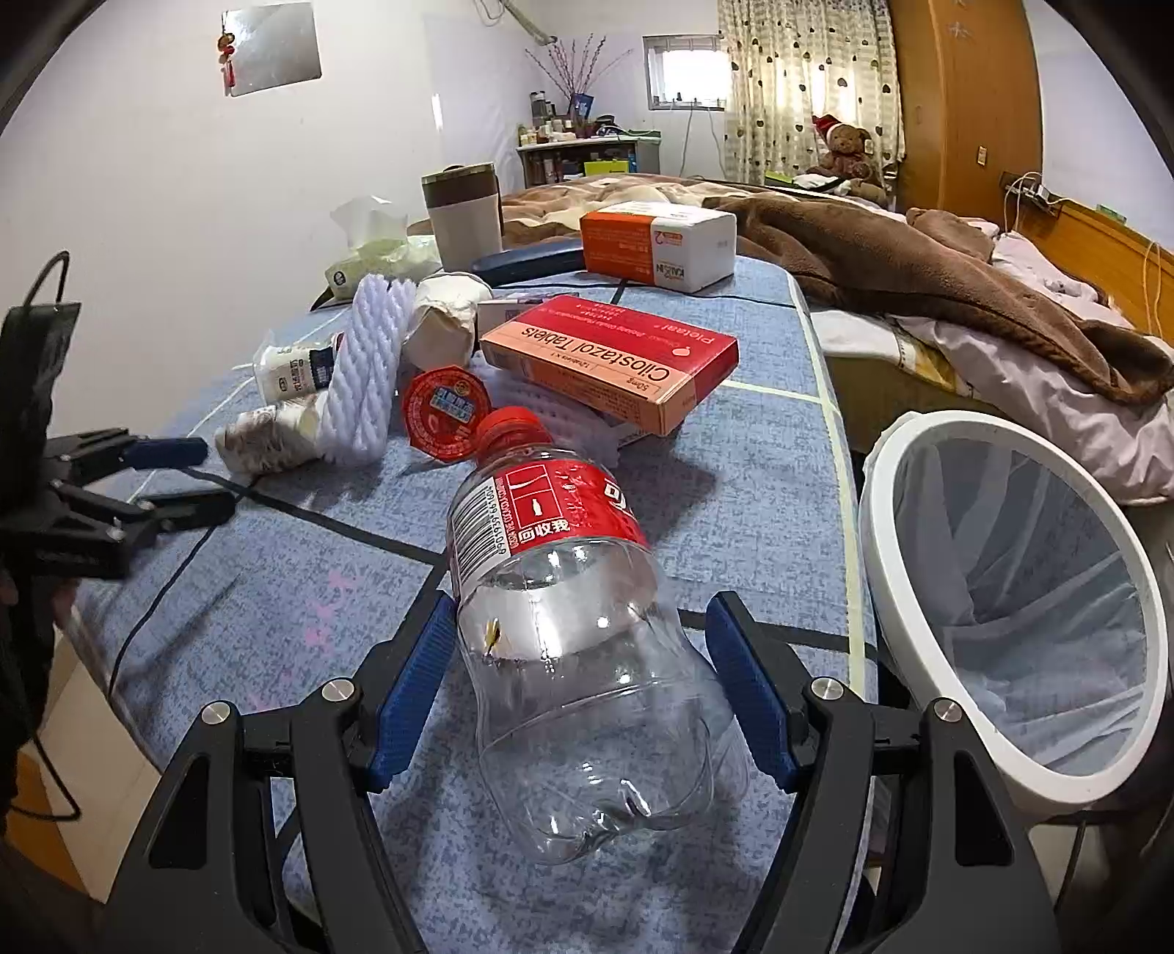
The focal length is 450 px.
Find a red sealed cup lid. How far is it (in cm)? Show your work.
Location: (443, 419)
Edge pixels: (424, 453), (463, 368)
Size in the image = √((463 − 424)² + (453 − 368)²) = 94 px
Physical size ≈ 4.6 cm
Distance = focal length × physical size / size in the image = 450 × 4.6 / 94 = 22.0 cm
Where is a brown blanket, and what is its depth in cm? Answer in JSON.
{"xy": [918, 279], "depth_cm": 46.7}
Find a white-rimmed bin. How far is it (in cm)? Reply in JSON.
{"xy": [903, 588], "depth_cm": 13.2}
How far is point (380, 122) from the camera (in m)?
1.221
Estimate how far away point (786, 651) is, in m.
0.084
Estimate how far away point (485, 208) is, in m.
0.429
